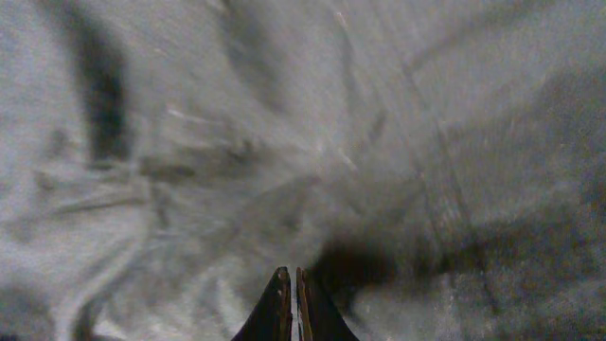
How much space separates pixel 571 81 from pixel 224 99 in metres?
0.12

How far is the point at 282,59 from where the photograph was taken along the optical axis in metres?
0.11

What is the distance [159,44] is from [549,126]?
0.475 ft

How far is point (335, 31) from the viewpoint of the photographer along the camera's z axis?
0.339ft

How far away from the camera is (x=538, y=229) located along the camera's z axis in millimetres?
106

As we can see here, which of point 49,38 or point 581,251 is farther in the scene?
point 49,38

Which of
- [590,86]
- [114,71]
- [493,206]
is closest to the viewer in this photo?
[590,86]

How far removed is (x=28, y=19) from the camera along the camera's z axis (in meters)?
0.14

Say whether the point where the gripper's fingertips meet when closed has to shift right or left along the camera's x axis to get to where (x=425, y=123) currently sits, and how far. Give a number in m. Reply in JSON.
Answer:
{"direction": "right", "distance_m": 0.044}

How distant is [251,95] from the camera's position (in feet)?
0.40

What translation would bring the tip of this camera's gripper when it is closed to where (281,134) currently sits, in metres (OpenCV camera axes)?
(-0.007, -0.049, 0.029)

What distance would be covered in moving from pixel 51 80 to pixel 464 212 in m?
0.20

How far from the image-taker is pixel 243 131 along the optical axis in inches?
5.07

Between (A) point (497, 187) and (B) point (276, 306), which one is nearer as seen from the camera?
(B) point (276, 306)

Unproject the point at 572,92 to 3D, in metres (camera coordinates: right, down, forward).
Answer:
(0.080, -0.023, 0.090)

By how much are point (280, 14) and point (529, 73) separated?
8.1cm

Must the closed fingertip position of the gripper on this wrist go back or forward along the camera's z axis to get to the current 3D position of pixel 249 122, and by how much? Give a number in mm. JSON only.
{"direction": "forward", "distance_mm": 32}

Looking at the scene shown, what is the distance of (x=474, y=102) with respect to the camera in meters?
0.10

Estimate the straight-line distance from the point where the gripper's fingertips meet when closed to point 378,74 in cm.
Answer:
7.3

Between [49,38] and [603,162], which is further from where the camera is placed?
[49,38]

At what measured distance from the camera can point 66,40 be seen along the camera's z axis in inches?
5.45

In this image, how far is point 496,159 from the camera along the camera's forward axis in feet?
0.34

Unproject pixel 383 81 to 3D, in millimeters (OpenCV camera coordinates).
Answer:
(28, -30, 105)

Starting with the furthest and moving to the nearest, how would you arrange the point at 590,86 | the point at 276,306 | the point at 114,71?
the point at 114,71 → the point at 590,86 → the point at 276,306

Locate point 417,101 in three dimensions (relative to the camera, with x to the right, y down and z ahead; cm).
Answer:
(4.0, -2.3, 10.4)

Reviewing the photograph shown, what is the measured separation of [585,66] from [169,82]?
145mm
